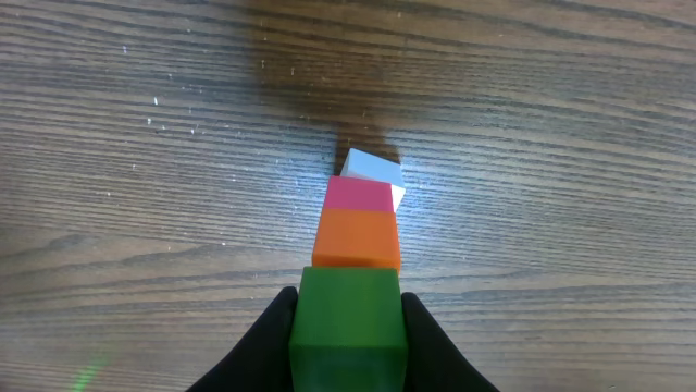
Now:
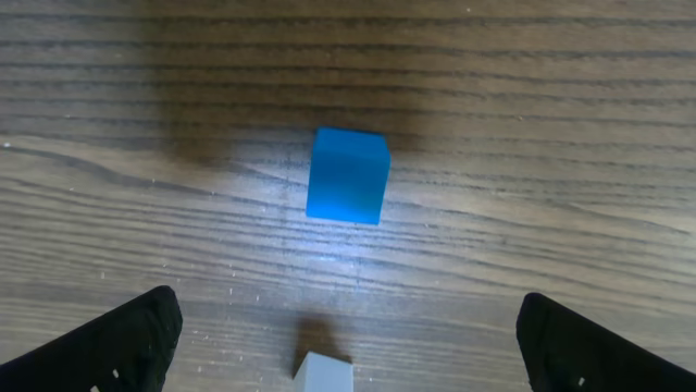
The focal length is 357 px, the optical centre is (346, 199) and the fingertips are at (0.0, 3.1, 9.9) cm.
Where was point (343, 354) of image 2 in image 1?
[388, 150]
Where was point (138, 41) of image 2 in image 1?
out of view
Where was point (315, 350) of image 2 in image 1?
[358, 144]
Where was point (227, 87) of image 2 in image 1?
out of view
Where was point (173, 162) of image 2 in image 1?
out of view
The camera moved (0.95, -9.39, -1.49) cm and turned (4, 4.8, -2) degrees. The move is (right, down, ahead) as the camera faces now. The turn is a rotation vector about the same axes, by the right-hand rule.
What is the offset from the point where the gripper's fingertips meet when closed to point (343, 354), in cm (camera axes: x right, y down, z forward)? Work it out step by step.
Same point in image 1: (388, 150)
Lens distortion: small
With the camera's turn undone = (388, 150) rotated by (-4, -4.8, 2) degrees = (359, 176)
Disparity in y = 176 - 354 = -178 px
Pixels from centre = 176 - 199 = -23 px
Depth = (focal length * move down - pixels from centre * move ahead) / disparity = (357 * (-9.39) - (-23) * (-1.49)) / (-178) = (-3352.23 - 34.27) / (-178) = -3386.5 / (-178) = 19.0 cm
Right of the camera = (x - centre x) * depth / focal length = (343 - 346) * 19.0 / 357 = -0.2 cm
Down from the camera = (y - centre y) * depth / focal length = (354 - 199) * 19.0 / 357 = 8.2 cm
From the fingertips = (right, down, depth) - fingertips = (-0.2, 8.2, 19.0) - (0.0, 3.1, 9.9) = (-0.2, 5.1, 9.1) cm
Between the fingers? no
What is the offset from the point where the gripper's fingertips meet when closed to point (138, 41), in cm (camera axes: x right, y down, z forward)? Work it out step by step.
Same point in image 1: out of view, so can't triangulate
Estimated depth ~ 12.7 cm
Right of the camera = (x - centre x) * depth / focal length = (138 - 346) * 12.7 / 357 = -7.4 cm
Down from the camera = (y - centre y) * depth / focal length = (41 - 199) * 12.7 / 357 = -5.6 cm
From the fingertips = (right, down, depth) - fingertips = (-7.4, -5.6, 12.7) - (0.0, 3.1, 9.9) = (-7.4, -8.7, 2.8) cm
Between the fingers? no
